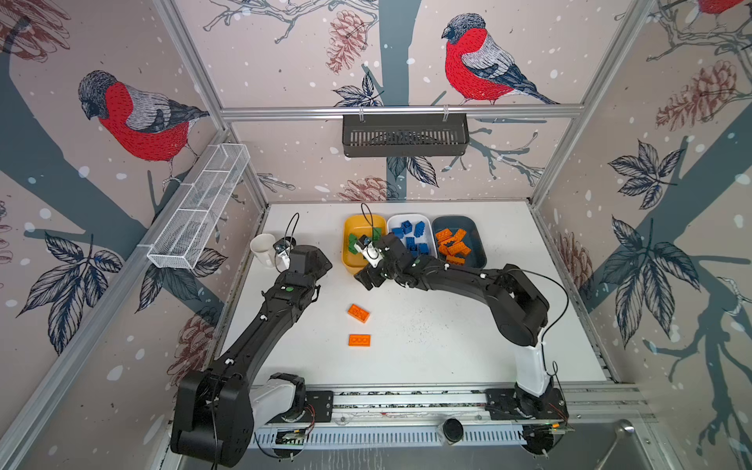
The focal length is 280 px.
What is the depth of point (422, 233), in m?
1.107
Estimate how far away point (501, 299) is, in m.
0.507
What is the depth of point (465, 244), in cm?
105.4
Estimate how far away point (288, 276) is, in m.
0.649
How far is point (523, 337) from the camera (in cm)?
50.9
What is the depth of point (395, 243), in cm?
71.1
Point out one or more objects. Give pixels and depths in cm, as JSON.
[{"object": "orange lego", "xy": [355, 339], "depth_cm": 85.4}, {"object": "orange lego", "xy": [356, 311], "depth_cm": 90.7}, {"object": "white wire mesh tray", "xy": [218, 171], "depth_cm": 89.4}]
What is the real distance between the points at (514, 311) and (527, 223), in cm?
75.2
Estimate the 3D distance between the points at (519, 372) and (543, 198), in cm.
83.4
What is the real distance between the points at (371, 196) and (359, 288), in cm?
45.2
